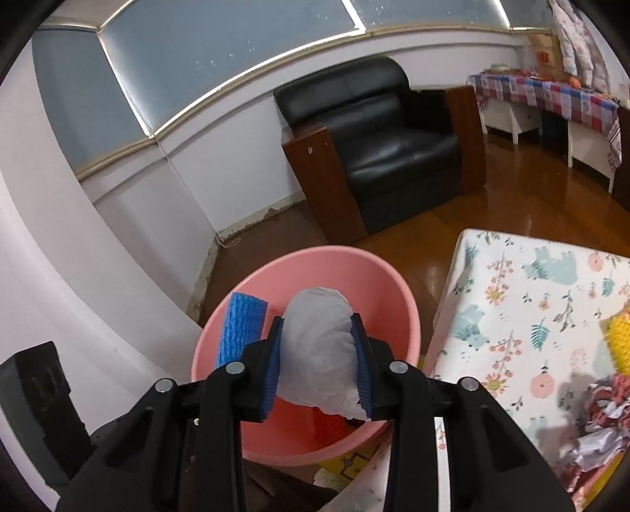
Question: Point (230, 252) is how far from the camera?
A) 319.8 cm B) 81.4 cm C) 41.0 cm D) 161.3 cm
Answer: D

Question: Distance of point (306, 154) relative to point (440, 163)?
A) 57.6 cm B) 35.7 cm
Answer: A

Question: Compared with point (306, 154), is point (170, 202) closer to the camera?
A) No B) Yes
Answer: A

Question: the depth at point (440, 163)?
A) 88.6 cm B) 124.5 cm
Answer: A

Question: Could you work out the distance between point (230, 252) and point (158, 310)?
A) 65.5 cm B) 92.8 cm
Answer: B

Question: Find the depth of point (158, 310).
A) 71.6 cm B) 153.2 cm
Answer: A

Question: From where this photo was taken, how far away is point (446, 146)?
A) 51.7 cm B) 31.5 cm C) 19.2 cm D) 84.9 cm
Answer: D

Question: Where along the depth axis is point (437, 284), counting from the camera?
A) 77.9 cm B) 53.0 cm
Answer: A

